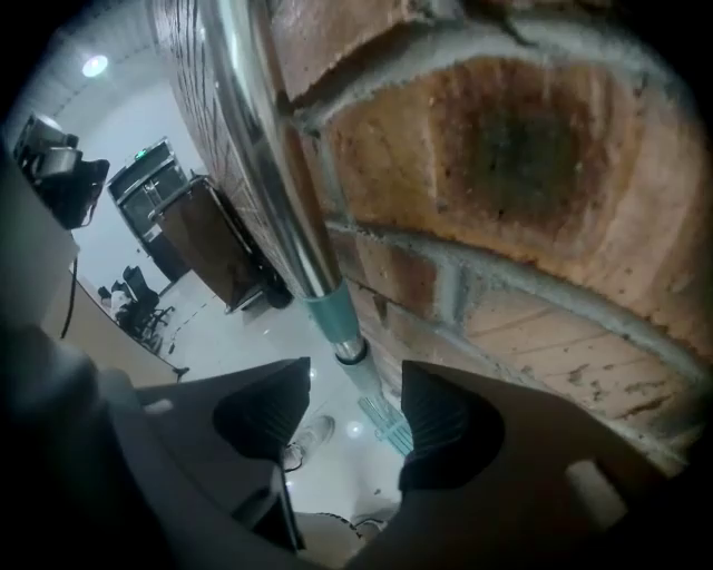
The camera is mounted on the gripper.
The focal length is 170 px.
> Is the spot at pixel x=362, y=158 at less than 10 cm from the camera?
yes
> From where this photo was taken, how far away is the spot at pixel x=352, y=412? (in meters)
0.642 m
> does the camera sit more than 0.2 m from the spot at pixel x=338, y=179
no
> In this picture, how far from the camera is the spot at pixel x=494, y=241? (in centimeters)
3.8 cm
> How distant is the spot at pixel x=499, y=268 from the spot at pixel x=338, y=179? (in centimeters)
7.3 cm
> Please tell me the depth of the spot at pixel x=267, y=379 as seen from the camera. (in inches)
2.2 in
